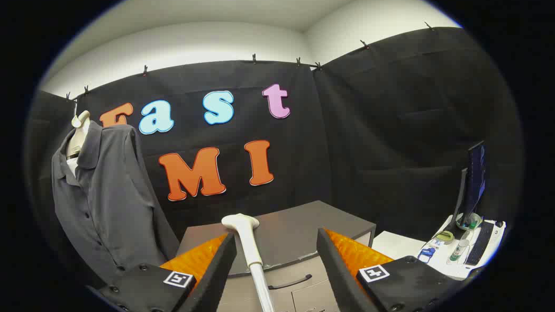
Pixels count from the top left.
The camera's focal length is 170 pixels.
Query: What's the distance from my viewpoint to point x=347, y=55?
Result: 966mm, roughly.
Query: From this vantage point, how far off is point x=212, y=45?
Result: Roughly 1165mm from the viewpoint.
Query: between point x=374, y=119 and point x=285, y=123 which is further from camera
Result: That would be point x=285, y=123.
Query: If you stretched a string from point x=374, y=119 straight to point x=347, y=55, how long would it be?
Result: Somewhere around 575mm.
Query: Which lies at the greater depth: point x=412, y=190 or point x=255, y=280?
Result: Point x=412, y=190 is further away.
